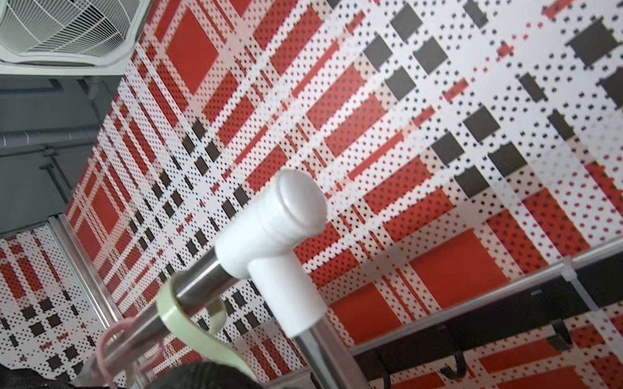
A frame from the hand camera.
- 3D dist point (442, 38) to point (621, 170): 157mm
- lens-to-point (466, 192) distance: 330mm
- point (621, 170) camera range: 281mm
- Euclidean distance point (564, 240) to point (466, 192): 79mm
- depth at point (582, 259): 276mm
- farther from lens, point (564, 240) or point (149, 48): point (149, 48)
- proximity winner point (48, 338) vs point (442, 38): point (442, 38)
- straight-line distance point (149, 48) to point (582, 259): 514mm
